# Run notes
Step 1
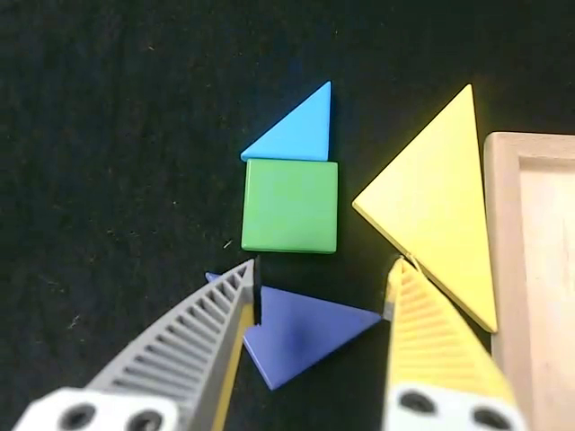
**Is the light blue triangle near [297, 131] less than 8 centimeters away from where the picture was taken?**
no

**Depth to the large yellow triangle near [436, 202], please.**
roughly 15.6 centimeters

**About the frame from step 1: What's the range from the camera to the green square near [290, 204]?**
roughly 15.4 centimeters

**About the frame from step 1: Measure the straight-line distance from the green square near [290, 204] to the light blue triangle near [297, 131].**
roughly 3.0 centimeters

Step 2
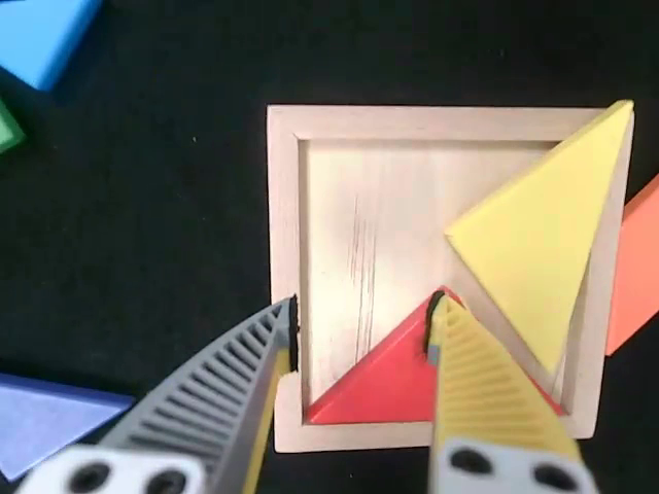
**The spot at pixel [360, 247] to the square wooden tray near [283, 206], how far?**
roughly 2.9 centimeters

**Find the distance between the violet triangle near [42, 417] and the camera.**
roughly 16.0 centimeters

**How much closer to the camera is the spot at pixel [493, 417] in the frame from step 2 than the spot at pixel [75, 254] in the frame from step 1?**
7.9 centimeters

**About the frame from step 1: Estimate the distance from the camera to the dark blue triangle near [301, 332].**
roughly 14.7 centimeters

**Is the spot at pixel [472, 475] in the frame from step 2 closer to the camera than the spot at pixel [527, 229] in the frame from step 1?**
yes

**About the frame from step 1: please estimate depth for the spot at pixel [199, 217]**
roughly 16.9 centimeters

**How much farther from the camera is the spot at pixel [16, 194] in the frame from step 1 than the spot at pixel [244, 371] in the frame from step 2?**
7.3 centimeters

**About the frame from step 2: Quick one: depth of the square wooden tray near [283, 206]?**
roughly 15.0 centimeters

